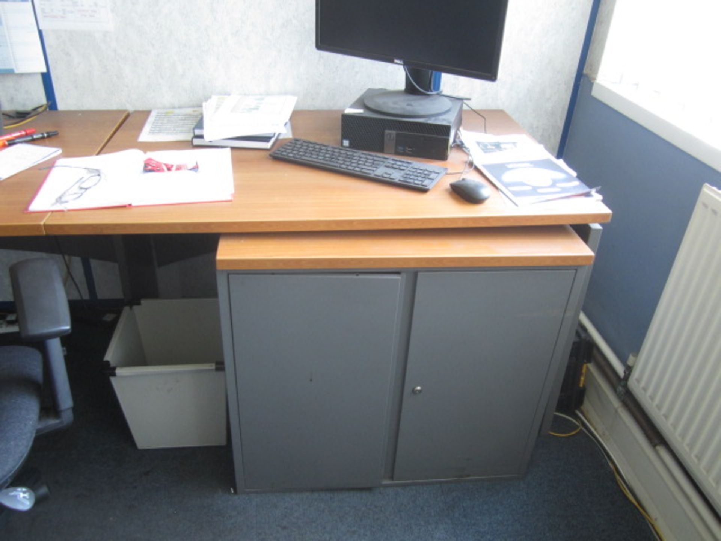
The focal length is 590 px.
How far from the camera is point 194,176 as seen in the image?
4.46 ft

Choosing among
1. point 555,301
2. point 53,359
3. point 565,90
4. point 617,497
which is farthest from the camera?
point 565,90

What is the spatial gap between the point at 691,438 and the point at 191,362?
1364 millimetres

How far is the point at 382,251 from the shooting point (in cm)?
120

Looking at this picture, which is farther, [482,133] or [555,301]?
[482,133]

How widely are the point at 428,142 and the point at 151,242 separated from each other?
2.98ft

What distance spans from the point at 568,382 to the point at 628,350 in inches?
7.7

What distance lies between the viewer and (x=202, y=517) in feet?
4.88

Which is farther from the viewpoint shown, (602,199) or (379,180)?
(602,199)

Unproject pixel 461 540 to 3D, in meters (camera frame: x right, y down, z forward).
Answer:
(0.25, 0.66, 1.46)

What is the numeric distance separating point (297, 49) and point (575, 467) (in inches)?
56.5

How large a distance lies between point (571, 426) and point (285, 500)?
867 millimetres

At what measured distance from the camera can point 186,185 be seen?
1.31m

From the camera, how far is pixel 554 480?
1.62m

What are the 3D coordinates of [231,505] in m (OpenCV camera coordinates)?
(-0.33, 0.60, 1.52)

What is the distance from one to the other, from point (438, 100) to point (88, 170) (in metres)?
0.89

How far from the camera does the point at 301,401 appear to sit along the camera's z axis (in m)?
1.38

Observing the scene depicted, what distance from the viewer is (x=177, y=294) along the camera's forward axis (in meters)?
2.13

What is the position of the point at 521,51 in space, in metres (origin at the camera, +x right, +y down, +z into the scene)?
(0.49, -0.66, 1.80)

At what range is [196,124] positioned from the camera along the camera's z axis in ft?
5.25

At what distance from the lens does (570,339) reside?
143 centimetres

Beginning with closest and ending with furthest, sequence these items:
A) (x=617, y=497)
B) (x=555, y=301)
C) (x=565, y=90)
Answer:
(x=555, y=301) < (x=617, y=497) < (x=565, y=90)
